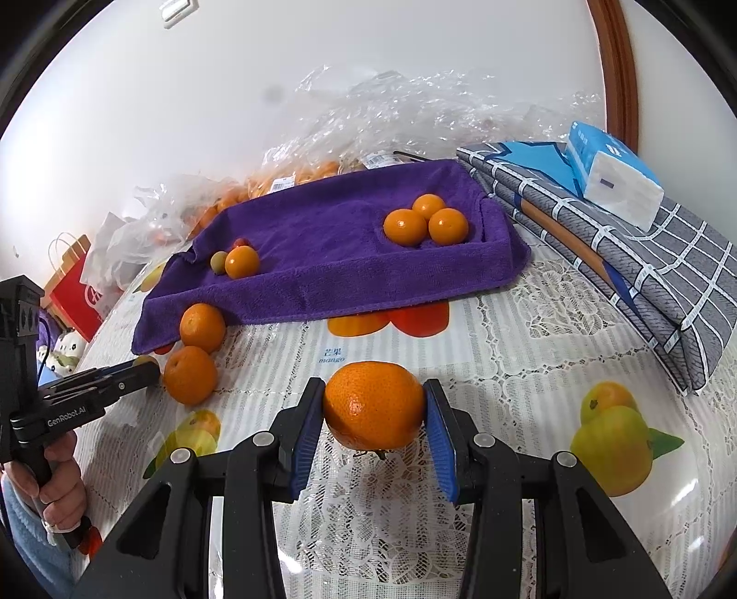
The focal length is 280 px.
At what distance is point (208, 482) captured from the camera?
6.1cm

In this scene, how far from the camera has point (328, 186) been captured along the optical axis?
33.4 cm

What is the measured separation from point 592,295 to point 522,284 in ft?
0.182

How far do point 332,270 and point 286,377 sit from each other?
0.074 meters

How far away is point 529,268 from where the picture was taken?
192 mm

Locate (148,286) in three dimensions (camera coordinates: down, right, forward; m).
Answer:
(-0.043, -0.349, 0.337)

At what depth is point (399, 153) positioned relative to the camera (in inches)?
14.04

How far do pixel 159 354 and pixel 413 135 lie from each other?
0.437 metres

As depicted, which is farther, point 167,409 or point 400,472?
point 167,409

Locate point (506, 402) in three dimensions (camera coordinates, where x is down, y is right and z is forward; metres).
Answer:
(0.045, 0.067, 0.128)

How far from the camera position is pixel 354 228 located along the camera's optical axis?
0.913ft

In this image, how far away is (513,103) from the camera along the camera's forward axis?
0.337 metres

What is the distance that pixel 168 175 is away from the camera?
469mm

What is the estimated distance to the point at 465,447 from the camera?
0.241 feet

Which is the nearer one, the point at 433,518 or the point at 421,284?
the point at 433,518

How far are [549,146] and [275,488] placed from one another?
443 mm

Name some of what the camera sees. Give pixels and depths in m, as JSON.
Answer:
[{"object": "tangerine", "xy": [373, 405], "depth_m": 0.099}]
